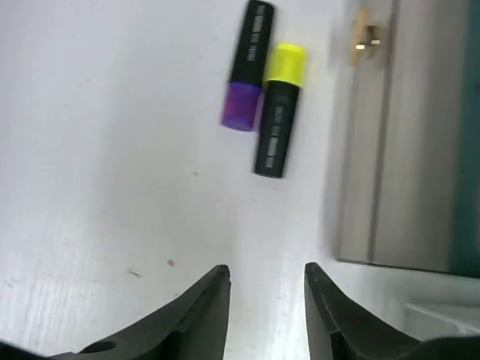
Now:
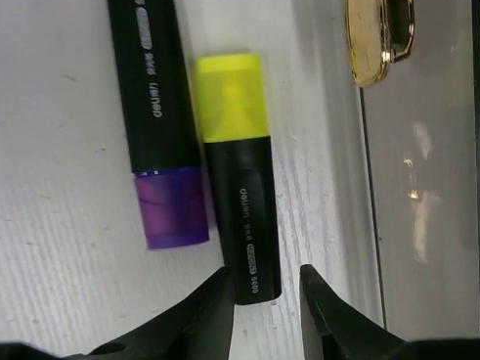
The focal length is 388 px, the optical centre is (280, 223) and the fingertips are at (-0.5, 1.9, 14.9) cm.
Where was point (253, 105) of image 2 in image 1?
[296, 70]
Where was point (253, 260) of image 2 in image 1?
[274, 147]
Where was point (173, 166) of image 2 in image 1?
[248, 83]
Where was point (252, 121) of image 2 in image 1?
[293, 78]
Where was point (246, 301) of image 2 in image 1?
[261, 171]
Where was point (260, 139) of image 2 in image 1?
[295, 88]
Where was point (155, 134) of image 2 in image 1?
[246, 67]
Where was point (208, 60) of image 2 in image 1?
[282, 44]
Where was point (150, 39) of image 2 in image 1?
[259, 28]
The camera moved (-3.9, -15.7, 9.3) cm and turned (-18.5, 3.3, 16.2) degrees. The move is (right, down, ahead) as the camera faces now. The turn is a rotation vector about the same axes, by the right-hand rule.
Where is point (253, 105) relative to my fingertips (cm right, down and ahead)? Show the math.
Same point in image 1: (296, 70)
Lens distortion: small
With the camera's turn undone = (296, 70) rotated by (18.5, -3.3, -16.2) degrees = (202, -96)
Parallax in y = -96 - 105 = -201 px
Pixels from centre = -96 - 223 = -319 px
Depth = (focal length * move down - pixels from centre * move ahead) / parallax = (388 * (-15.7) - (-319) * 9.3) / (-201) = (-6091.6 - (-2966.7)) / (-201) = -3124.9 / (-201) = 15.5 cm
Right of the camera = (x - centre x) * depth / focal length = (253 - 280) * 15.5 / 388 = -1.1 cm
Down from the camera = (y - centre y) * depth / focal length = (105 - 223) * 15.5 / 388 = -4.7 cm
Offset = (right, down, depth) - fingertips = (-1.1, -4.7, 15.5) - (-0.5, 1.9, 14.9) = (-0.6, -6.6, 0.6) cm
Between the fingers? no
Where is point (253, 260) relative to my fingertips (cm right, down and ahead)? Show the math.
Same point in image 1: (274, 147)
Lens distortion: small
With the camera's turn undone = (274, 147) rotated by (18.5, -3.3, -16.2) degrees = (207, 13)
Parallax in y = 13 - 260 = -247 px
Pixels from centre = 13 - 223 = -210 px
Depth = (focal length * move down - pixels from centre * move ahead) / parallax = (388 * (-15.7) - (-210) * 9.3) / (-247) = (-6091.6 - (-1953)) / (-247) = -4138.6 / (-247) = 16.8 cm
Right of the camera = (x - centre x) * depth / focal length = (253 - 280) * 16.8 / 388 = -1.2 cm
Down from the camera = (y - centre y) * depth / focal length = (260 - 223) * 16.8 / 388 = 1.6 cm
Offset = (right, down, depth) - fingertips = (-1.2, 1.6, 16.8) - (-0.5, 1.9, 14.9) = (-0.7, -0.3, 1.9) cm
Between the fingers? maybe
